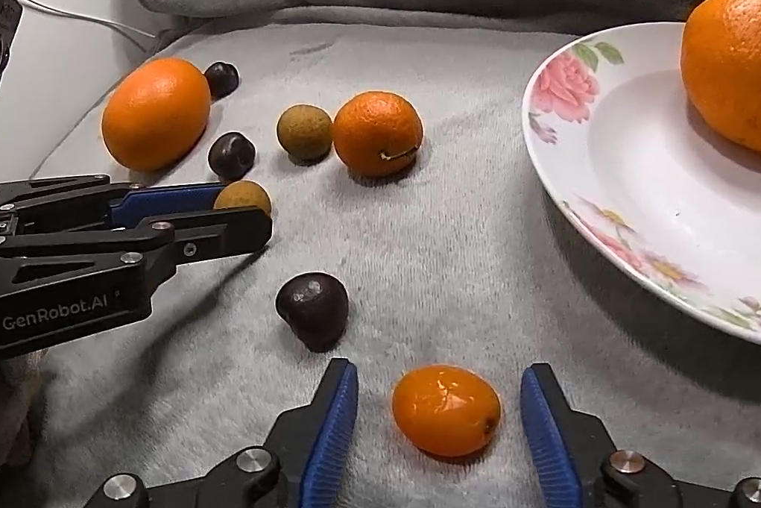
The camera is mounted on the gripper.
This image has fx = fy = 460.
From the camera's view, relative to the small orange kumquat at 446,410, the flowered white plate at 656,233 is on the right.
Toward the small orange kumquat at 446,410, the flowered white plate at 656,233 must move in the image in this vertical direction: down.
